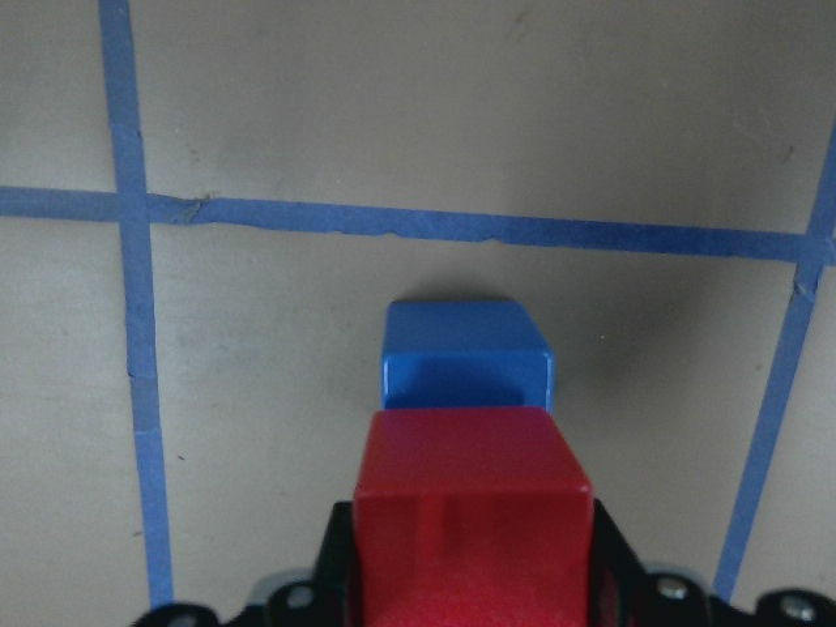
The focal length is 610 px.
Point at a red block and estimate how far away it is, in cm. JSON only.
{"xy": [474, 497], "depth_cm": 12.9}
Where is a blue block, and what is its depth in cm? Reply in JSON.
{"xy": [477, 353], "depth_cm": 17.1}
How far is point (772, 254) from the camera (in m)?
0.212
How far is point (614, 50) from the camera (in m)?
0.191
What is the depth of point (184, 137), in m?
0.196
